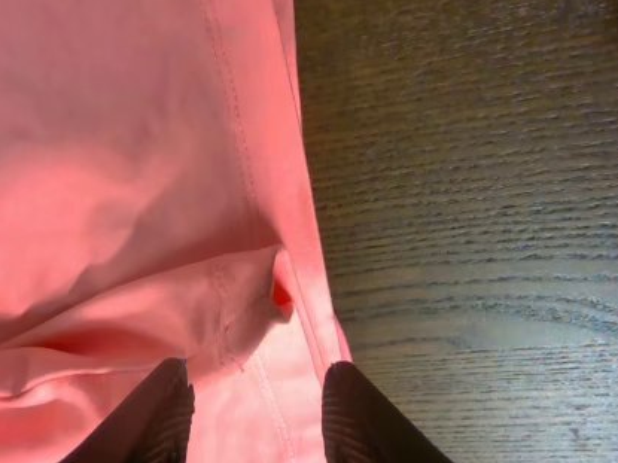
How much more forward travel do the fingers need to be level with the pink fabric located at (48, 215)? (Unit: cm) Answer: 7.0 cm.
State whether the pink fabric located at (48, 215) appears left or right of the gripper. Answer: Left.
